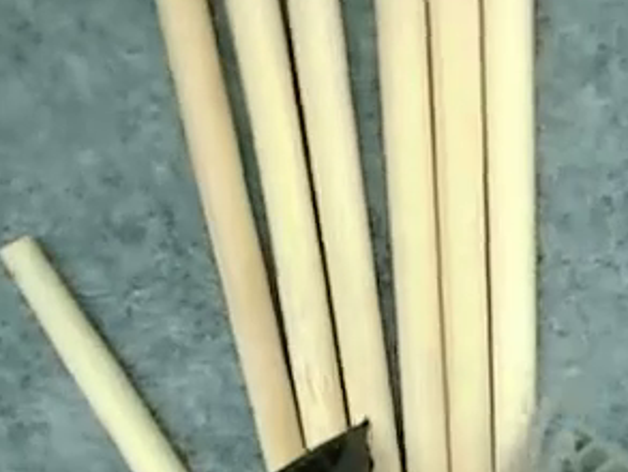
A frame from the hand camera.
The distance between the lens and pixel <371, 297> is 12 centimetres.
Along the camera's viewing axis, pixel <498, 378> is 12 centimetres out.
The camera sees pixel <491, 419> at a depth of 12 centimetres.
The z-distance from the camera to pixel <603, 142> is 11 centimetres.
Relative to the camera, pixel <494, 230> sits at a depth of 11 centimetres.
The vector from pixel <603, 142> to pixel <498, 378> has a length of 3 centimetres.
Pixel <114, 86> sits 12 centimetres from the camera.
